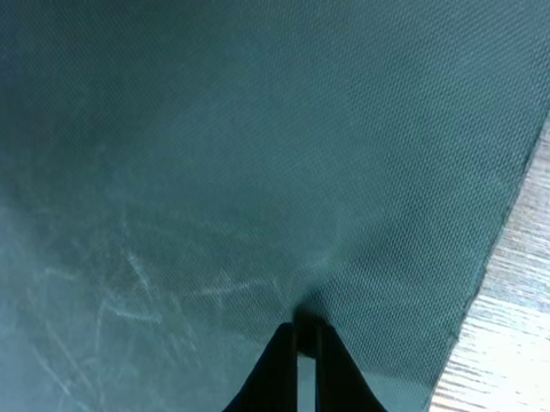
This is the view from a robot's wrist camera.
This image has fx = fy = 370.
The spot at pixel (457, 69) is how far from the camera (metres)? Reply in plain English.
The z-distance from the camera to the spot at pixel (457, 69) is 0.126 metres.

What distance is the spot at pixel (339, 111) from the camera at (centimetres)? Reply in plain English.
The spot at pixel (339, 111) appears at a camera distance of 13.8 centimetres.

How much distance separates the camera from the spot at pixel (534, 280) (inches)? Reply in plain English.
Along the camera's viewing axis, the spot at pixel (534, 280) is 6.1 inches out.

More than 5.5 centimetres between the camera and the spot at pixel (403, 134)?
Yes

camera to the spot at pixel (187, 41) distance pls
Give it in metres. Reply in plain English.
In this image, the depth of the spot at pixel (187, 41) is roughly 0.144 metres.

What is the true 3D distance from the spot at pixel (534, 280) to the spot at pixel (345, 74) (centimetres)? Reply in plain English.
The segment joining the spot at pixel (534, 280) and the spot at pixel (345, 74) has a length of 12.4 centimetres.

